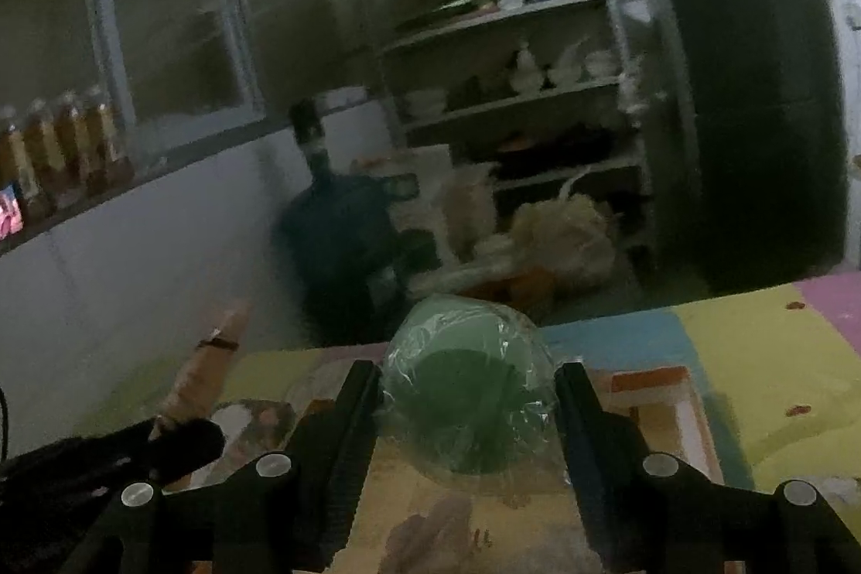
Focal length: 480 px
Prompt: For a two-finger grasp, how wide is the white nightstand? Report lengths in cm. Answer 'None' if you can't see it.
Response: None

